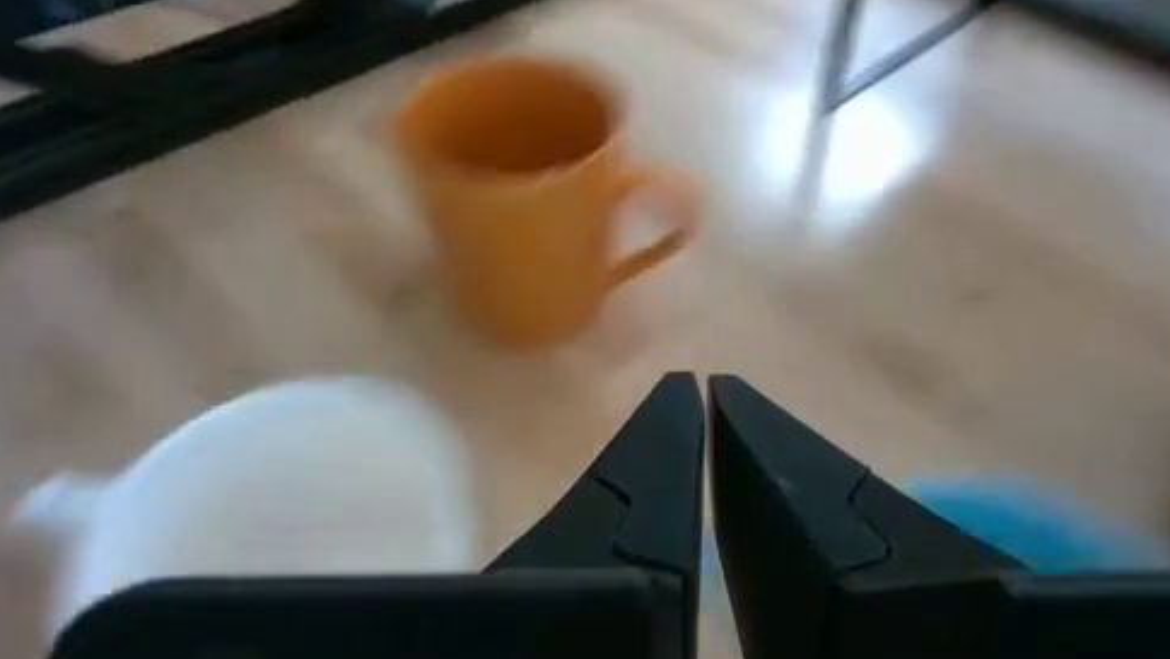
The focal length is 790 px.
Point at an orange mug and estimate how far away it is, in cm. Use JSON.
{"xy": [502, 129], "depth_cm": 32.7}
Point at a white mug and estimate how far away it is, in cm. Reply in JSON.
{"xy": [309, 481], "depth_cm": 22.1}
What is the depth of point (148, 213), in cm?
39.3
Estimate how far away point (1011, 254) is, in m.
0.39
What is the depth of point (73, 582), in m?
0.17
